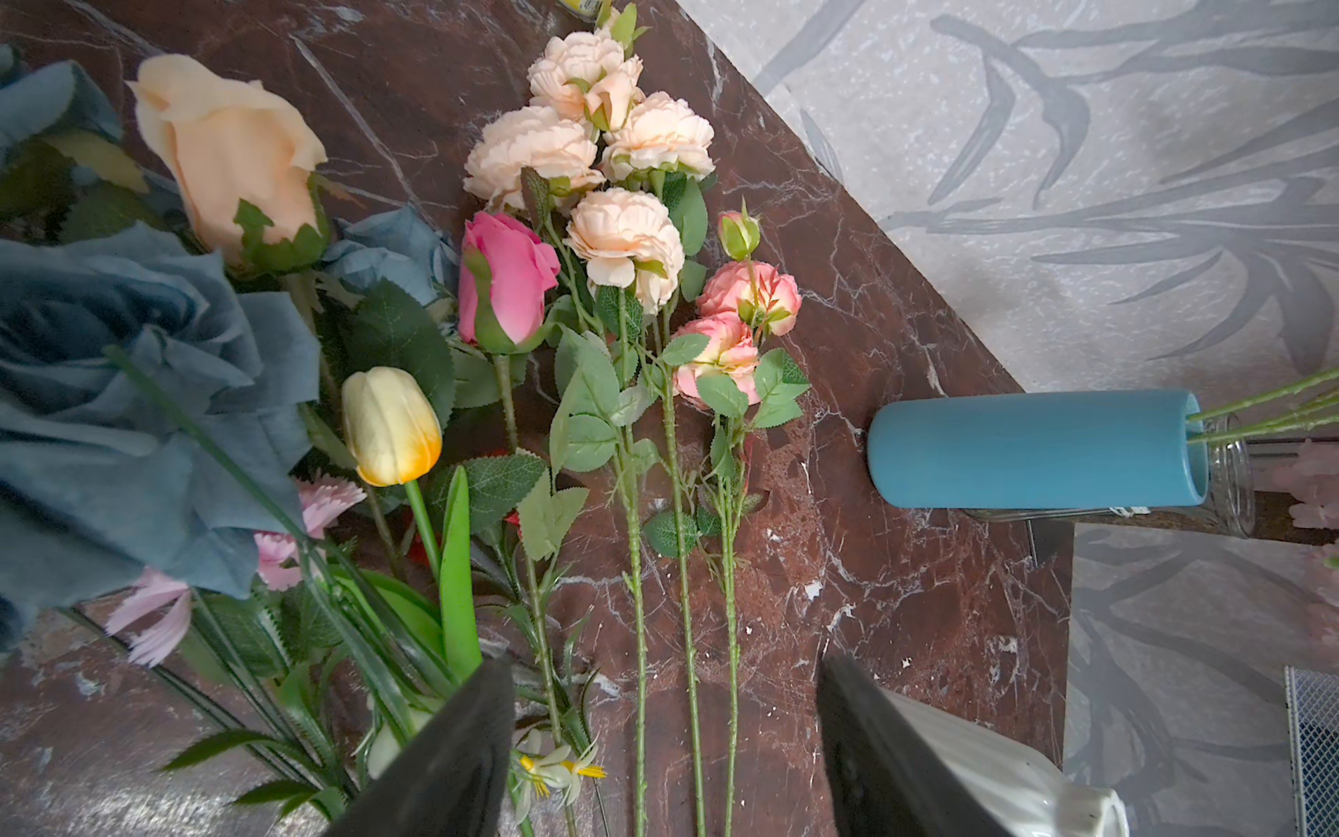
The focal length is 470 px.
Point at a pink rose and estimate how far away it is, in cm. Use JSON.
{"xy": [764, 291], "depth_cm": 33.0}
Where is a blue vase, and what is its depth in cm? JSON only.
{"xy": [1039, 448], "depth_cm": 34.6}
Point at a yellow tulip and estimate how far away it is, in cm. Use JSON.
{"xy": [392, 431], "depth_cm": 17.8}
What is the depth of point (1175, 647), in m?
0.660
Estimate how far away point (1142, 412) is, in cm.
30.8
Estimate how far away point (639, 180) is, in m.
0.331
